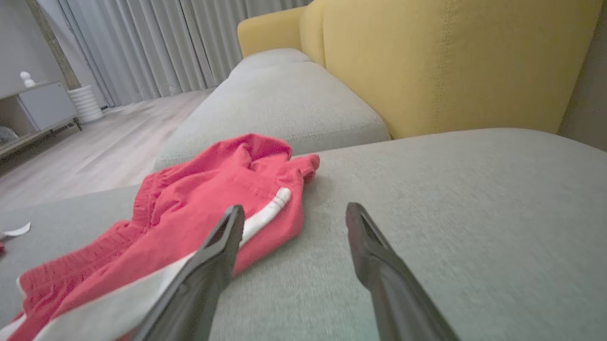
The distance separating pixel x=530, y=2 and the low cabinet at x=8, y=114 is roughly 306 centimetres.
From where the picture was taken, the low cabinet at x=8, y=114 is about 187 centimetres away.
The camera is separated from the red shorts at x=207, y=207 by 21 centimetres.
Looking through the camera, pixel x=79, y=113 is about 257 centimetres away.
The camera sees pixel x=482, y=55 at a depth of 45 centimetres.
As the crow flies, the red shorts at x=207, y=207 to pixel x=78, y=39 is 411 centimetres.
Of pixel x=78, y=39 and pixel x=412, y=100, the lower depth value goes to pixel x=412, y=100.
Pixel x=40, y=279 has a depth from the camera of 16 centimetres.
